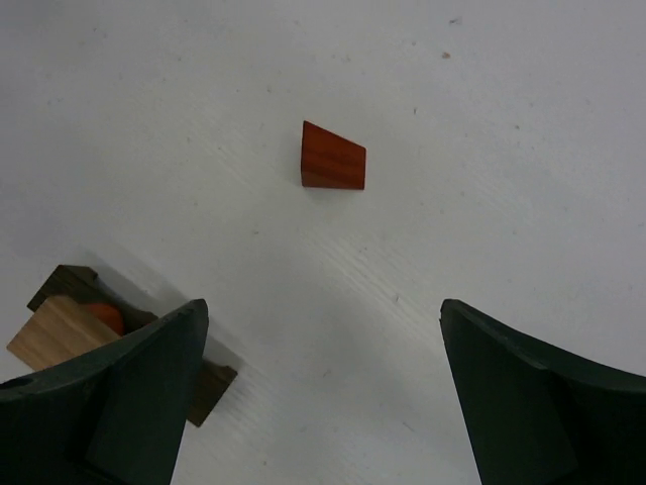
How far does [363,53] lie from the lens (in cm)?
26.8

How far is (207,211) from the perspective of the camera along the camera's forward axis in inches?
9.91

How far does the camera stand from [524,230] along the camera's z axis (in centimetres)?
26.8

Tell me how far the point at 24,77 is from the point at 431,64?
26.7cm

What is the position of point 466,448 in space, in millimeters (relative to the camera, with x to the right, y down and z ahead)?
(88, 129, 254)

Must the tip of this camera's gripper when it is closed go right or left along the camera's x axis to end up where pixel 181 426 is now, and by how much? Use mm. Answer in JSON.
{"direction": "left", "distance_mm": 43}

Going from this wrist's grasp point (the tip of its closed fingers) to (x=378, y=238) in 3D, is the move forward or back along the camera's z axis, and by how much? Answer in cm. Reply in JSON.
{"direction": "forward", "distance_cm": 11.2}

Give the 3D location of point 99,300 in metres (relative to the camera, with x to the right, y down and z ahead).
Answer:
(-0.131, 0.029, 0.222)

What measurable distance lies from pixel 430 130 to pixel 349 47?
0.078 metres

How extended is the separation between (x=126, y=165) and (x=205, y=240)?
7.0cm

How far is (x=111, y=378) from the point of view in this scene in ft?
0.261

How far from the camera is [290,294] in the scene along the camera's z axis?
0.836 feet

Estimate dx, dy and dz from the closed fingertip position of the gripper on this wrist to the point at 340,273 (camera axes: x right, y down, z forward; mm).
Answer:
(8, -2, 109)

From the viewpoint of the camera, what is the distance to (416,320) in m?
0.259

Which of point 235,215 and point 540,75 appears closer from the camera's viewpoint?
point 235,215

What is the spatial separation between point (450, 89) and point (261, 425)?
25.5cm

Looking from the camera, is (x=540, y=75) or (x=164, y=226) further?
(x=540, y=75)

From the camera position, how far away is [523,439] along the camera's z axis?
8.5cm

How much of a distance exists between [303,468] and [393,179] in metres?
0.194

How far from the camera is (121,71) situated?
0.837 ft

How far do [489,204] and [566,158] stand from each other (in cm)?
6.6

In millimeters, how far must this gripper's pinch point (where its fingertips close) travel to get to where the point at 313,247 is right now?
111

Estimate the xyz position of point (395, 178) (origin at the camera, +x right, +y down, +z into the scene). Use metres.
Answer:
(0.043, -0.047, 0.265)

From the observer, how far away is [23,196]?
0.808ft
